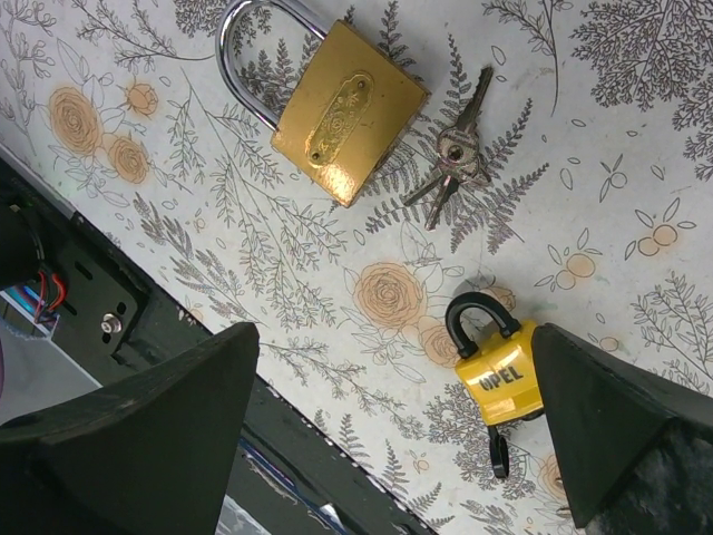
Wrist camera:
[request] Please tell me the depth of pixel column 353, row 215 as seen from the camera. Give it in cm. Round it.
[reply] Roughly 25cm.
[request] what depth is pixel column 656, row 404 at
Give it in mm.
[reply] Roughly 79mm.
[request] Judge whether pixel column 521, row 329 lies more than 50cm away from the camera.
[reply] Nope.
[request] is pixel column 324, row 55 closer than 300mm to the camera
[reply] Yep.
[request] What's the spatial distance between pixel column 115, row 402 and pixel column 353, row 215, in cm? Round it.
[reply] Roughly 18cm.
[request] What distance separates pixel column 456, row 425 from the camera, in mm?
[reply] Roughly 276mm.
